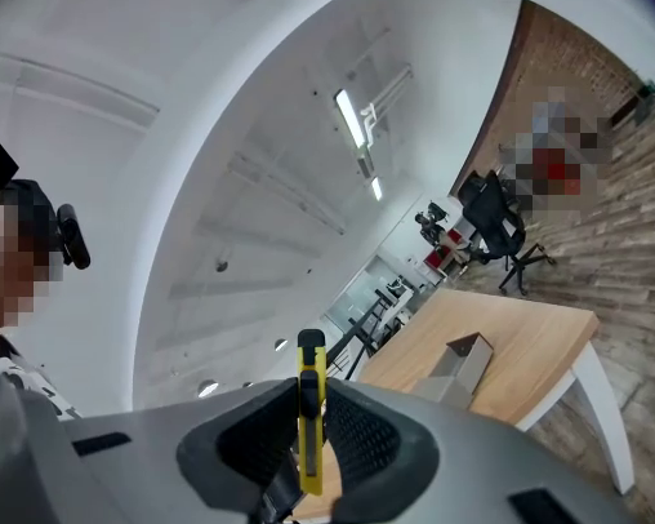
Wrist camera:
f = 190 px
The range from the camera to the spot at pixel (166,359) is 2912 mm.
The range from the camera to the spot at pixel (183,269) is 2661 mm.
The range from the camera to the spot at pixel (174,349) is 3023 mm.
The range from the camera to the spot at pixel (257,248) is 3754 mm.
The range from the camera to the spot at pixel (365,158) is 3284 mm.
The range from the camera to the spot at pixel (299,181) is 3421 mm.
